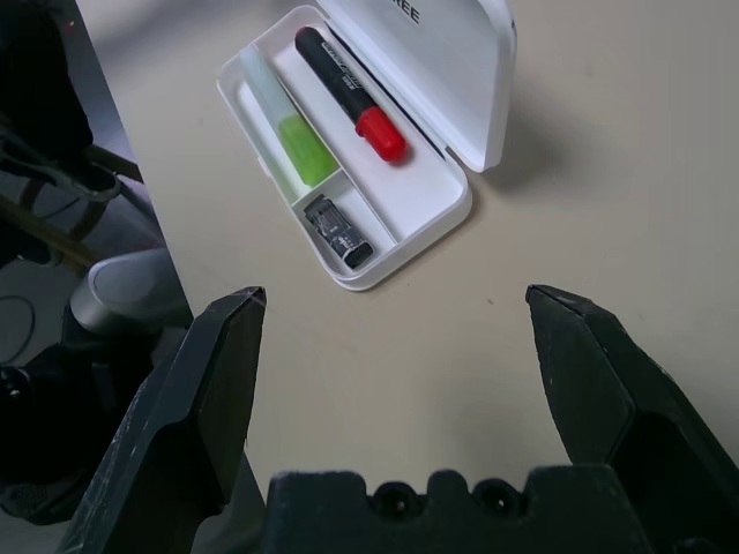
Query: Determine the distance from the spot at 367,334 to the little dark block at pixel 337,232.
(a) 36 mm
(b) 55 mm
Result: (b) 55 mm
Query: What is the depth value of the spot at 390,416?
(a) 207 mm
(b) 51 mm
(c) 25 mm
(d) 102 mm
Result: (a) 207 mm
Query: From this vantage point, how far off is the little dark block at pixel 337,232?
(a) 157 mm
(b) 69 mm
(c) 238 mm
(d) 104 mm
Result: (c) 238 mm
Query: Given 100 mm, is the spot at 458,136 nearer the camera than that?
(a) Yes
(b) No
Result: (b) No
